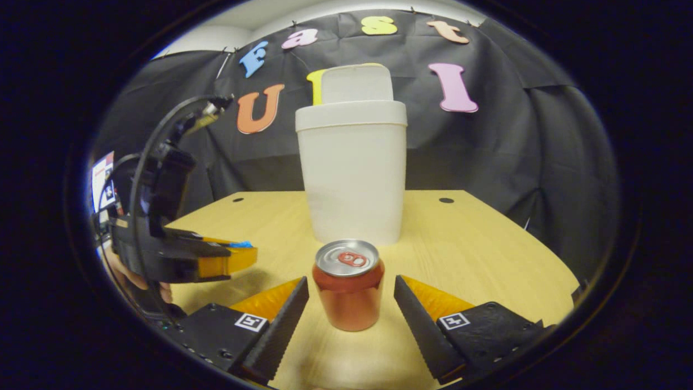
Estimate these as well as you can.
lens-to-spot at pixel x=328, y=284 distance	12.3 centimetres
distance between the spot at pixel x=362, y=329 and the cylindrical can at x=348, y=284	9.8 centimetres
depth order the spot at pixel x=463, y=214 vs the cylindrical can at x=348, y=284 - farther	the spot at pixel x=463, y=214
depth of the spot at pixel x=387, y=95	38.8 centimetres
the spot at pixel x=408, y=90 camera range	56.9 centimetres
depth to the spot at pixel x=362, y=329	14.4 centimetres
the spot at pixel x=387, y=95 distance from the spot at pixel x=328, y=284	47.4 centimetres
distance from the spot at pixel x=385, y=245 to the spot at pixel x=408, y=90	66.4 centimetres
